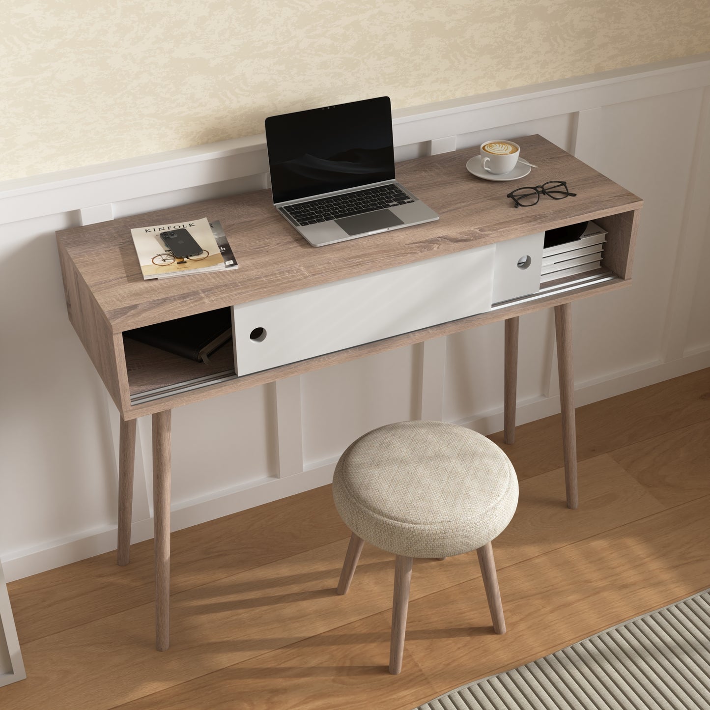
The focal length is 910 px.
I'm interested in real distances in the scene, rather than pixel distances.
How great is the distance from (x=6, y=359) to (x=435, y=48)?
106 cm

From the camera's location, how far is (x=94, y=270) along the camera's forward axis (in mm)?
1545

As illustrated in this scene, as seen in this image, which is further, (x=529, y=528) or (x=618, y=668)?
(x=529, y=528)

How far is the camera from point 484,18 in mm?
1872

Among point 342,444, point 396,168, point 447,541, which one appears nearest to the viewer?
point 447,541

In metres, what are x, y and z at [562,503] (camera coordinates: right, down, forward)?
(0.50, 0.36, 2.19)

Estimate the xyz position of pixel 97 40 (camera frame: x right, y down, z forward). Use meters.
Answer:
(-0.45, -0.54, 1.57)

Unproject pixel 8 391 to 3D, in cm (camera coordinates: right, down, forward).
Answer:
(-68, 7, 179)

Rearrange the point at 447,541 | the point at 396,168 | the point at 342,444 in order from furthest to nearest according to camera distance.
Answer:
the point at 342,444 → the point at 396,168 → the point at 447,541

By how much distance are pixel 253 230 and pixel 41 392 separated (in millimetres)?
563

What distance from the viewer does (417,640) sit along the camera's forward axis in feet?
6.07

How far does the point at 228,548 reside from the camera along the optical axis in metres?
2.09

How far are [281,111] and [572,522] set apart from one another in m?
1.15

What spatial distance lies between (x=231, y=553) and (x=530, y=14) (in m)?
1.35

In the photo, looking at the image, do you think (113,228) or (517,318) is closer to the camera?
(113,228)

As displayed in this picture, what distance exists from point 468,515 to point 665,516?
79cm

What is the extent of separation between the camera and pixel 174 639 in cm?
186

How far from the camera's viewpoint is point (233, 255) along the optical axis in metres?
1.56

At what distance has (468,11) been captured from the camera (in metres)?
1.84

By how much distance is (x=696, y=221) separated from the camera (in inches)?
92.7

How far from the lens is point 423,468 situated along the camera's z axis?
165cm

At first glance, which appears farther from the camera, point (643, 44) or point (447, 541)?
point (643, 44)

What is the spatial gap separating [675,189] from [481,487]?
109 cm
